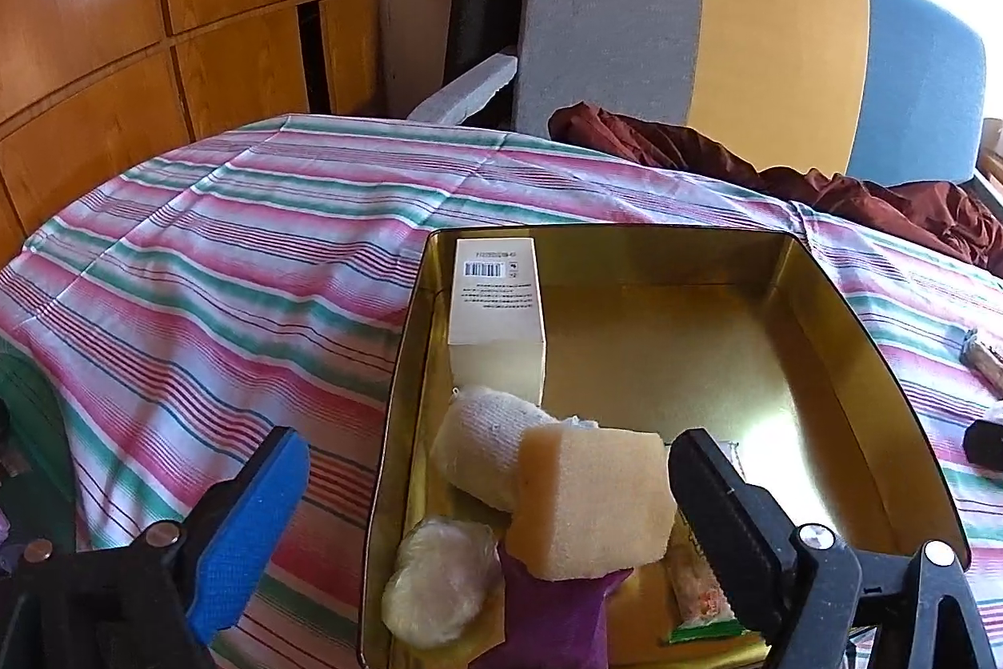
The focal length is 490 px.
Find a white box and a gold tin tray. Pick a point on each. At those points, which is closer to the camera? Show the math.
White box: at (497, 309), depth ~ 26.5 cm
Gold tin tray: at (670, 327), depth ~ 32.1 cm
Compare the depths: 26.5 < 32.1
Answer: white box
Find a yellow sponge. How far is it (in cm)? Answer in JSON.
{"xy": [594, 497], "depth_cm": 15.4}
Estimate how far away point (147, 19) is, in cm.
58.2
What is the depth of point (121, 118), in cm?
60.2
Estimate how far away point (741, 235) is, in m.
0.32
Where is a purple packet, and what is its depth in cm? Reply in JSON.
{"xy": [554, 623], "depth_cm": 15.1}
